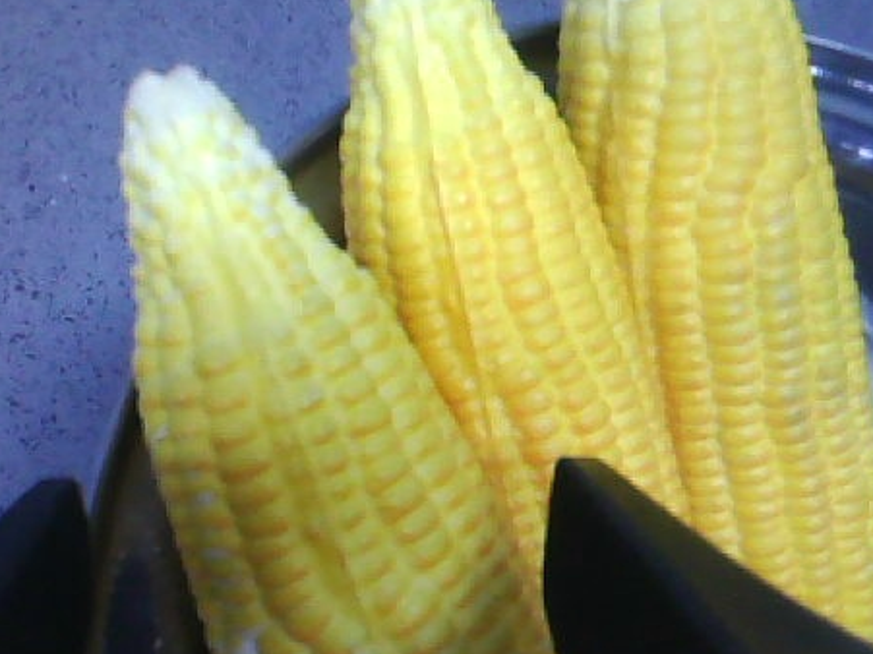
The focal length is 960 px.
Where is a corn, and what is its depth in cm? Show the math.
Location: (366, 602)
Edges: (161, 489), (444, 402)
Span in pixels = √((444 − 161)² + (489 − 402)²) = 296 px
True span ≈ 4.0 cm
Distance from the camera = focal length × true span ÷ span in pixels = 960 × 4.0 ÷ 296 = 13.0 cm
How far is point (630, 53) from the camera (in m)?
0.160
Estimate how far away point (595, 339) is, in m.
0.152
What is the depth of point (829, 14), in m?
0.420
